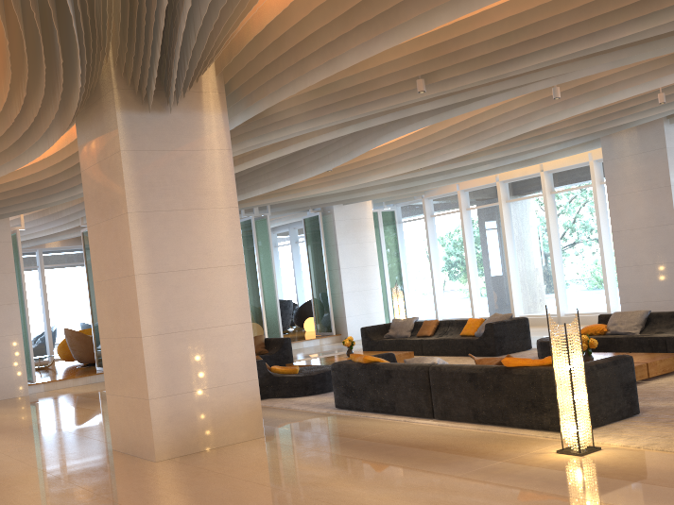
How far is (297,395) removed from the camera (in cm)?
1174

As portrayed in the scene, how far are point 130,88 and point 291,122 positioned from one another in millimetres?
2497

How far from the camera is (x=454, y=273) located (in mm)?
21889

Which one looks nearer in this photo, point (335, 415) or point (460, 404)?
point (460, 404)

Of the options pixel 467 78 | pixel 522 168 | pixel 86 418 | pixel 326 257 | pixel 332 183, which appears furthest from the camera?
pixel 326 257

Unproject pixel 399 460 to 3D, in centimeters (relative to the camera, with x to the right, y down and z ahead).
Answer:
(53, 178, 712)

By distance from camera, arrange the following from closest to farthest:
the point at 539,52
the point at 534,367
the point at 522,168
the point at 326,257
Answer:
the point at 534,367
the point at 539,52
the point at 522,168
the point at 326,257

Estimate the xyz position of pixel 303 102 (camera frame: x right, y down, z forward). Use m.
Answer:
(-0.40, -1.80, 10.08)

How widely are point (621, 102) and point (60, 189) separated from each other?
9.04 m

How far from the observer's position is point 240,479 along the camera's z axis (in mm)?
7110

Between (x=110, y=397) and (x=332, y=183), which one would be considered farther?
(x=332, y=183)

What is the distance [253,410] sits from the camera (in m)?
8.95

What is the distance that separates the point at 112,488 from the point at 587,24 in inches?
236

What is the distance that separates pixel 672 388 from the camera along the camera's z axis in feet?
29.5

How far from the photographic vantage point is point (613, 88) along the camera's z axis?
427 inches

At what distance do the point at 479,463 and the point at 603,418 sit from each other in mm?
1480

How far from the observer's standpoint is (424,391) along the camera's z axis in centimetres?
883

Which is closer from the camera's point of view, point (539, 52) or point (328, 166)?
point (539, 52)

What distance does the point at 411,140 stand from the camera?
48.0ft

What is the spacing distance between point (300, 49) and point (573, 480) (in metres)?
4.48

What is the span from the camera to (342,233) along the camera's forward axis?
21619mm

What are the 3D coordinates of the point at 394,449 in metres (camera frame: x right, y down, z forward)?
(0.52, 1.79, 7.57)

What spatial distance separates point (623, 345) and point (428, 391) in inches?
172
